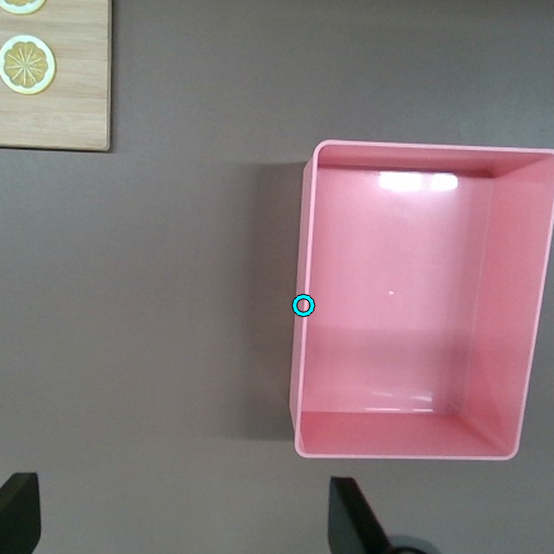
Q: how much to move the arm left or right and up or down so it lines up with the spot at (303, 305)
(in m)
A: 0.098 metres right; 0.021 metres up
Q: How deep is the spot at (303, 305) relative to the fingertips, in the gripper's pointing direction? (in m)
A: Roughly 0.349 metres
